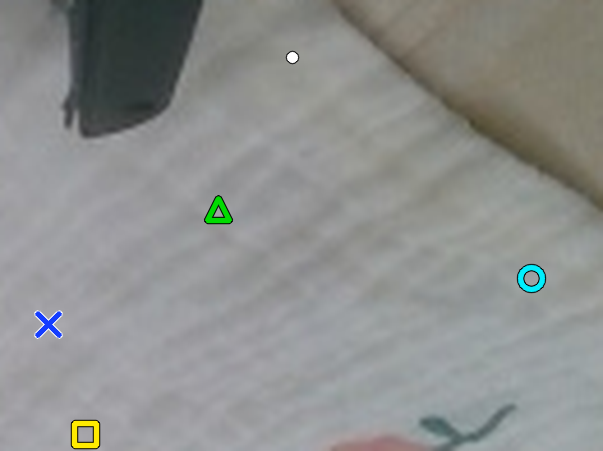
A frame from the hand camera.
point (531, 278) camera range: 5.9 inches
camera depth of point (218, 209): 5.5 inches
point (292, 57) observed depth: 5.0 inches
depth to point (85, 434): 6.5 inches
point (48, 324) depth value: 5.9 inches
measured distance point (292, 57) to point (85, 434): 3.0 inches
